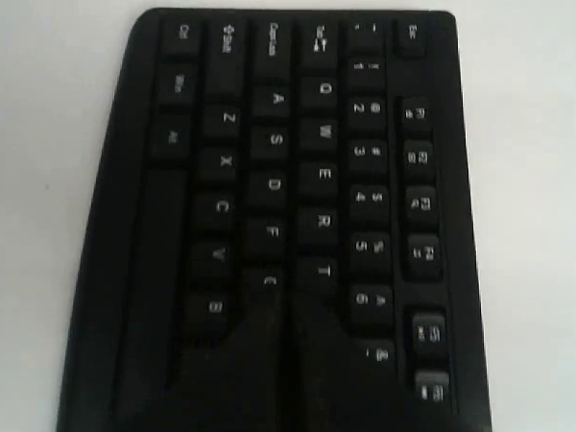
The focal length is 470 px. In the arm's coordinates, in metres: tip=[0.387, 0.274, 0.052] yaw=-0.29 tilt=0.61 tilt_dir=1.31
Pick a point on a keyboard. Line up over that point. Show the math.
Keyboard: pixel (284, 153)
Spot straight below the gripper: (284, 340)
Gap right in the image: about -0.002 m
Gap up in the image: about 0.068 m
Image right, in the arm's axes = (cos(yaw), sin(yaw)) = (cos(-0.29), sin(-0.29)) = (0.958, -0.286)
Image up, in the arm's axes = (-sin(yaw), cos(yaw)) = (0.286, 0.958)
Move = gap right * image right + gap up * image up = -0.002 * (0.958, -0.286) + 0.068 * (0.286, 0.958) = (0.018, 0.066) m
Goal = tip + move = (0.387, 0.274) + (0.018, 0.066) = (0.405, 0.340) m
Distance to move = sqrt(0.018^2 + 0.066^2) = 0.068 m
Lined up to begin with (within 0.02 m)? 0.068 >= 0.02, so no
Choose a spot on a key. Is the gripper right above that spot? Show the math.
Key: pixel (274, 34)
Spot straight below the gripper: (284, 340)
Gap right in the image: about -0.006 m
Gap up in the image: about 0.122 m
Image right, in the arm's axes = (cos(yaw), sin(yaw)) = (cos(-0.29), sin(-0.29)) = (0.958, -0.286)
Image up, in the arm's axes = (-sin(yaw), cos(yaw)) = (0.286, 0.958)
Move = gap right * image right + gap up * image up = -0.006 * (0.958, -0.286) + 0.122 * (0.286, 0.958) = (0.029, 0.119) m
Goal = tip + move = (0.387, 0.274) + (0.029, 0.119) = (0.416, 0.393) m
Distance to move = sqrt(0.029^2 + 0.119^2) = 0.122 m
Lined up (within 0.02 m)? 0.122 >= 0.02, so no
